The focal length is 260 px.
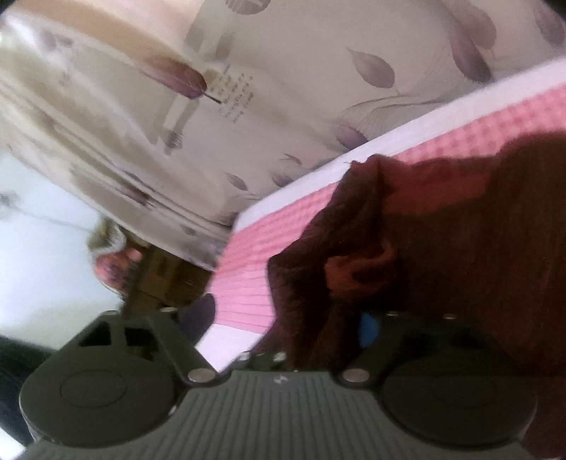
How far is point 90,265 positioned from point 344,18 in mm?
1728

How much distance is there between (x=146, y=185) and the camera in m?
0.743

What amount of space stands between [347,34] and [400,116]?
172 millimetres

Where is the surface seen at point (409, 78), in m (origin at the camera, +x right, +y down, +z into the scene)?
(0.198, -0.253, 0.321)

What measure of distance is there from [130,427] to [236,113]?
531mm

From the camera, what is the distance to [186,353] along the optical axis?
0.063m

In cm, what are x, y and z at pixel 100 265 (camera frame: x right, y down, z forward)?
(-92.5, 12.8, 109.5)

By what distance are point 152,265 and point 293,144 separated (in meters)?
0.950

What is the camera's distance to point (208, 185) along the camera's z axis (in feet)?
2.530

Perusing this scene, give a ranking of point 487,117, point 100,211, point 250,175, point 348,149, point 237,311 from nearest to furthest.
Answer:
point 487,117 < point 348,149 < point 237,311 < point 250,175 < point 100,211

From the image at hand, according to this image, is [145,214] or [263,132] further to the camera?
[145,214]

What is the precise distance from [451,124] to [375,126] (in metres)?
0.163

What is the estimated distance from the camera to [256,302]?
21.01 inches

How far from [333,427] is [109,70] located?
2.417ft

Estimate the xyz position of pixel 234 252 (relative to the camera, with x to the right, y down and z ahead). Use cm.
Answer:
(-14.5, 3.7, 76.1)

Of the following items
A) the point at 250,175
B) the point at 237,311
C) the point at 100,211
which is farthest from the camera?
the point at 100,211

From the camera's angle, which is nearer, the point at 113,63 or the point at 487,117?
the point at 487,117

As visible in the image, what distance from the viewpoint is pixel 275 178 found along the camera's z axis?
0.664 meters

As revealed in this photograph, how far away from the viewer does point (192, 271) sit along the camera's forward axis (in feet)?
4.058

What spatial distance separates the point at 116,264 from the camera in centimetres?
111.3

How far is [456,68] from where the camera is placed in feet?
0.879

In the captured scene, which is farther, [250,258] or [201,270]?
[201,270]

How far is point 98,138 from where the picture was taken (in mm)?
587
